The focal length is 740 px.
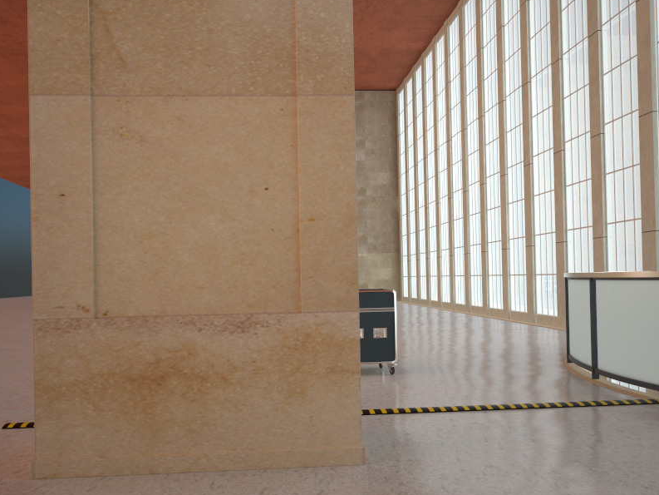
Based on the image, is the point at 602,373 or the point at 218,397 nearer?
the point at 218,397

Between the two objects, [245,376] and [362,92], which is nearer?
[245,376]

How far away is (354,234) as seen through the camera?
704 centimetres

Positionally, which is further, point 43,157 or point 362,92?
point 362,92

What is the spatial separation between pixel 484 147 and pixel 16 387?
29798 mm

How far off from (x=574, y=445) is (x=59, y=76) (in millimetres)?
6226

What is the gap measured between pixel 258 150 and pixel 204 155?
511 millimetres

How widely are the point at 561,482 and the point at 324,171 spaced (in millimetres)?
3483

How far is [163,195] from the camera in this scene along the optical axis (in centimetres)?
692

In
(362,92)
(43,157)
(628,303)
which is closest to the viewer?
(43,157)

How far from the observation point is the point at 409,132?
57669 mm

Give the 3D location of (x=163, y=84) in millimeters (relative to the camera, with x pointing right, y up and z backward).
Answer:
(-1564, 1530, -6961)

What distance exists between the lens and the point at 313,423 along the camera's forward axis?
273 inches

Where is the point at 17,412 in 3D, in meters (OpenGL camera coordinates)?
(-4.34, -2.29, -10.17)

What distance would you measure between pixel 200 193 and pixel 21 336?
20.4 metres

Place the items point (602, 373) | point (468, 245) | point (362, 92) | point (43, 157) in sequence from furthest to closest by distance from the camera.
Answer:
point (362, 92), point (468, 245), point (602, 373), point (43, 157)

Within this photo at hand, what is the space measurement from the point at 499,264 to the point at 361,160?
27.6m

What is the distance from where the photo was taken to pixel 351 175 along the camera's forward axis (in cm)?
706

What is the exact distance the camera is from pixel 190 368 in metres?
6.84

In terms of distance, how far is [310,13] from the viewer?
709cm

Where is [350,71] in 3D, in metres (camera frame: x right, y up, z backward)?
(0.20, 1.68, -7.10)

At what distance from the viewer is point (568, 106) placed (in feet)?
91.6

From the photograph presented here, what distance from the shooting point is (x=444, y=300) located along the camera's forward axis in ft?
155
